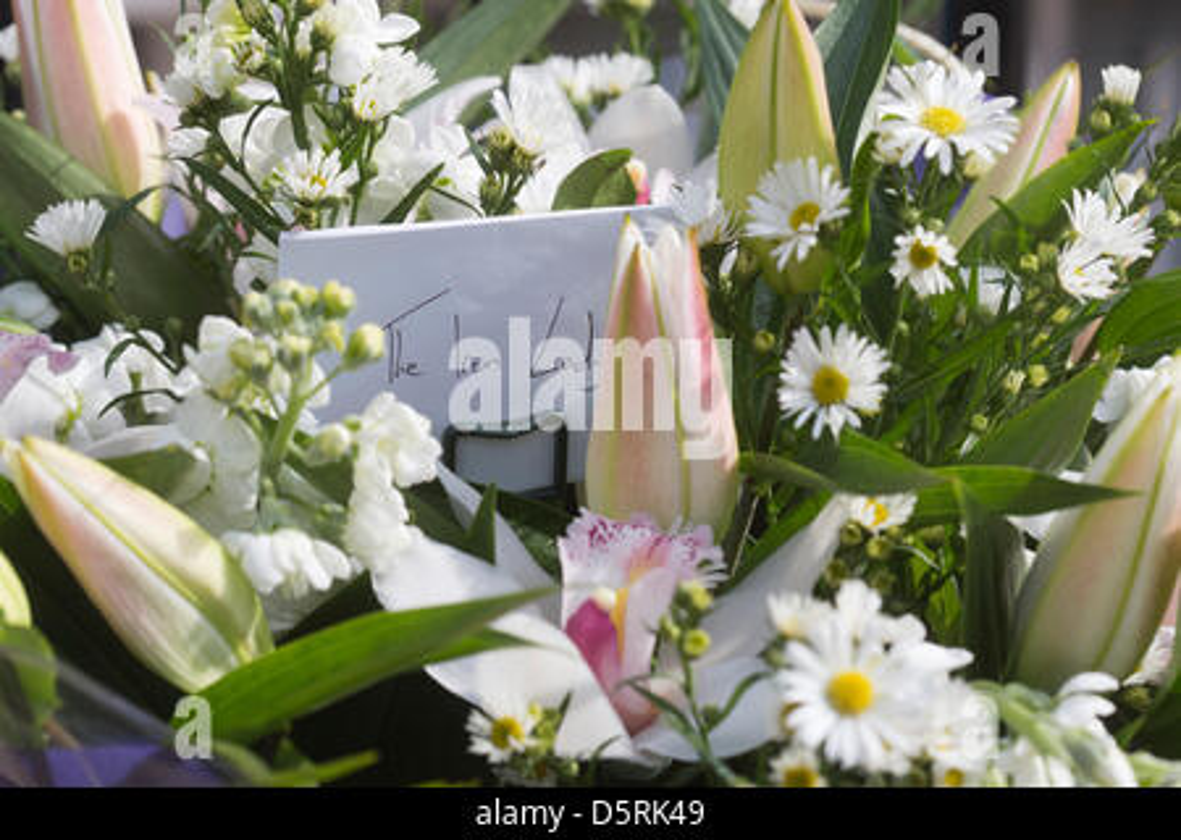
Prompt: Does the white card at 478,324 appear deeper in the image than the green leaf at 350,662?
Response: yes

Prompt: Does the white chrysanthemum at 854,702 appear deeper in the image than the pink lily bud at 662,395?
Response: no

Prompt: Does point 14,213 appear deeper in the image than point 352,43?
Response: yes

